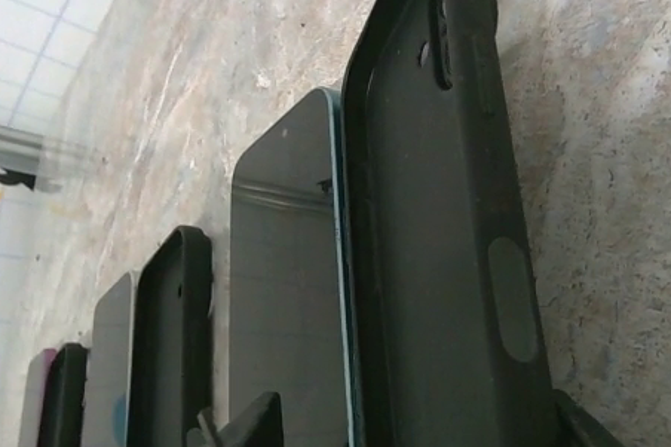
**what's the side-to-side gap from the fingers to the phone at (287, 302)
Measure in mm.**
38 millimetres to the left

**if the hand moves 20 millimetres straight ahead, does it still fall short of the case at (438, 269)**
yep

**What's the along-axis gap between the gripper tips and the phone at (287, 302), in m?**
0.08 metres

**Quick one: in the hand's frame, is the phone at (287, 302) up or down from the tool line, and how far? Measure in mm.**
31 millimetres down

